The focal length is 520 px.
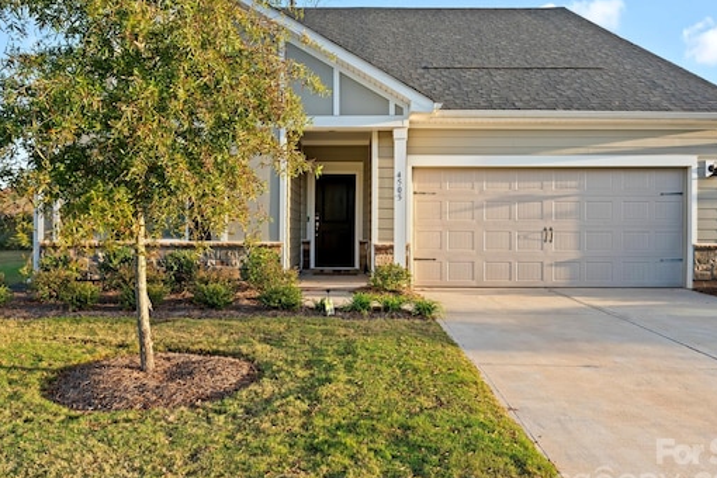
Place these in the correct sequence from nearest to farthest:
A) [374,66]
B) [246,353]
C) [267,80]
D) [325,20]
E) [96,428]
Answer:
1. [96,428]
2. [267,80]
3. [246,353]
4. [374,66]
5. [325,20]

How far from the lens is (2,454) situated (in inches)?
108

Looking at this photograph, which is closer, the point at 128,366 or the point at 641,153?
the point at 128,366

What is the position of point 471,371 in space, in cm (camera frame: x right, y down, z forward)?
(90, 106, 425)

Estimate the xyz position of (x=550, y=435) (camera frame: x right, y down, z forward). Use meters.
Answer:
(1.12, 1.15, 3.13)

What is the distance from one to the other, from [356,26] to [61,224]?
9.80 metres

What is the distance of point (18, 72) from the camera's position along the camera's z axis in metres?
3.20

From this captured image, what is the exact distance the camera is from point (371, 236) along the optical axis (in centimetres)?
881

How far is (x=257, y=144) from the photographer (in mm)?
3917

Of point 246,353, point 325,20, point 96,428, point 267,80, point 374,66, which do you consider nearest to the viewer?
point 96,428

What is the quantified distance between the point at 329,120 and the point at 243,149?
4661 mm

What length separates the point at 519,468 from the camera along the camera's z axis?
103 inches

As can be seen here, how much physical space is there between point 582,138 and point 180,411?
7999mm

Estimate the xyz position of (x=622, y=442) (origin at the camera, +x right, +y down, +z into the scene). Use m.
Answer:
(1.50, 1.15, 3.05)

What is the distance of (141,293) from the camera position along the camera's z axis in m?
4.09

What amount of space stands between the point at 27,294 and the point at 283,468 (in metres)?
6.63

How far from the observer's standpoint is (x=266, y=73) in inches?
156

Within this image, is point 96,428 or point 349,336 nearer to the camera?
point 96,428

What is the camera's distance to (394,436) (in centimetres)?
297

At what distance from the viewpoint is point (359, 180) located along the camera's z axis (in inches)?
440

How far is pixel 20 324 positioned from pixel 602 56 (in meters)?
11.0

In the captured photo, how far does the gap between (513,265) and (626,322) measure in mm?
2901

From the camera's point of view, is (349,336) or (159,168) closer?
(159,168)
